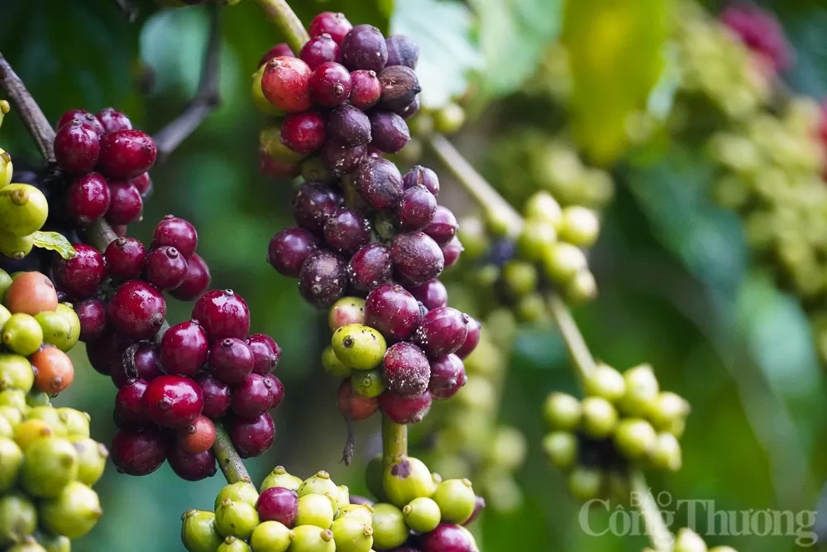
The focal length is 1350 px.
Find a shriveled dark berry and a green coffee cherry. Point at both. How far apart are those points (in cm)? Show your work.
Shriveled dark berry: at (322, 279), depth ≈ 31.6 cm
Green coffee cherry: at (71, 511), depth ≈ 25.8 cm
Gap across the image ≈ 6.3 cm
Depth gap = 31.6 - 25.8 = 5.8 cm
Distance = sqrt(gap across the image^2 + depth gap^2) = sqrt(6.3^2 + 5.8^2) = 8.6 cm
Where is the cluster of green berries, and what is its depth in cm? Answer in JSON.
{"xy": [614, 430], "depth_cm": 42.5}
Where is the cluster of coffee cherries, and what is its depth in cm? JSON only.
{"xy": [335, 98], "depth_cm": 31.1}
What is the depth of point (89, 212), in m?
0.307
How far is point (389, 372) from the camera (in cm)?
30.5
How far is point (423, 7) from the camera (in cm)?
44.7
